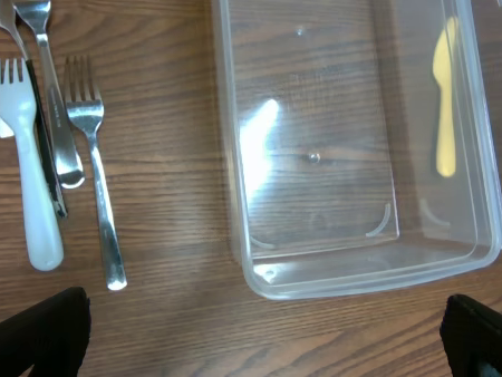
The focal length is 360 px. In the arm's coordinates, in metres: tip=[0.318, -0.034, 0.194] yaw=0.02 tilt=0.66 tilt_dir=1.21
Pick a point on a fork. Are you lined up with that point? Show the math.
Fork: pixel (84, 107)
Spot straight below the gripper: (195, 255)
Error right in the picture ≈ -0.088 m
Error up in the picture ≈ 0.110 m
Picture right, in the arm's axes = (cos(yaw), sin(yaw)) = (cos(0.02), sin(0.02)) = (1.000, 0.020)
Picture up, in the arm's axes = (-sin(yaw), cos(yaw)) = (-0.020, 1.000)
Move = error right × picture right + error up × picture up = -0.088 × (1.000, 0.020) + 0.110 × (-0.020, 1.000) = (-0.090, 0.108) m
New position = tip + move = (0.318, -0.034) + (-0.090, 0.108) = (0.228, 0.074) m
Length of the move = √((-0.090)² + 0.108²) = 0.141 m
Lined up (within 0.02 m)? 0.141 ≥ 0.02, so no
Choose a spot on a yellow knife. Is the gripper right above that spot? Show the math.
Yellow knife: pixel (446, 160)
Spot straight below the gripper: (195, 255)
Error right in the picture ≈ 0.195 m
Error up in the picture ≈ 0.079 m
Picture right, in the arm's axes = (cos(yaw), sin(yaw)) = (cos(0.02), sin(0.02)) = (1.000, 0.020)
Picture up, in the arm's axes = (-sin(yaw), cos(yaw)) = (-0.020, 1.000)
Move = error right × picture right + error up × picture up = 0.195 × (1.000, 0.020) + 0.079 × (-0.020, 1.000) = (0.193, 0.083) m
New position = tip + move = (0.318, -0.034) + (0.193, 0.083) = (0.511, 0.049) m
Length of the move = √(0.193² + 0.083²) = 0.210 m
Lined up (within 0.02 m)? 0.210 ≥ 0.02, so no
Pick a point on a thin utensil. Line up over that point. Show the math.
Thin utensil: pixel (15, 99)
Spot straight below the gripper: (195, 255)
Error right in the picture ≈ -0.134 m
Error up in the picture ≈ 0.111 m
Picture right, in the arm's axes = (cos(yaw), sin(yaw)) = (cos(0.02), sin(0.02)) = (1.000, 0.020)
Picture up, in the arm's axes = (-sin(yaw), cos(yaw)) = (-0.020, 1.000)
Move = error right × picture right + error up × picture up = -0.134 × (1.000, 0.020) + 0.111 × (-0.020, 1.000) = (-0.136, 0.108) m
New position = tip + move = (0.318, -0.034) + (-0.136, 0.108) = (0.182, 0.074) m
Length of the move = √((-0.136)² + 0.108²) = 0.174 m
Already lined up (within 0.02 m)? 0.174 ≥ 0.02, so no
